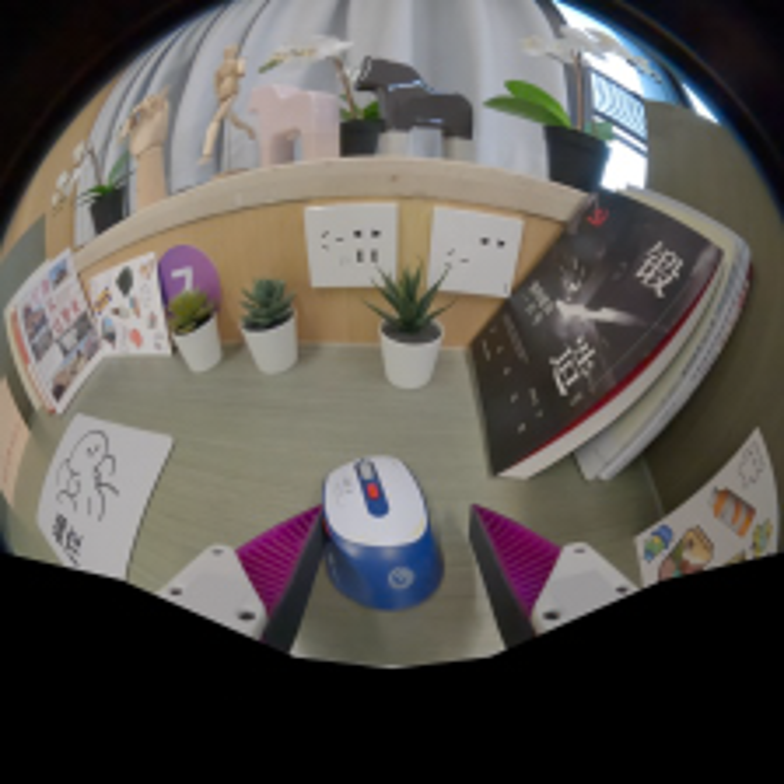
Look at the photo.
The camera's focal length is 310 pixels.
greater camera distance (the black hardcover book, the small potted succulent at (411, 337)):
the small potted succulent
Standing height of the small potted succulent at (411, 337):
0.100 m
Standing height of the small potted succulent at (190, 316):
0.086 m
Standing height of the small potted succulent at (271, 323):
0.091 m
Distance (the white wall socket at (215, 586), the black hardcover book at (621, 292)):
0.264 m
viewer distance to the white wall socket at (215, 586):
0.071 m
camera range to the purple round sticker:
0.284 m
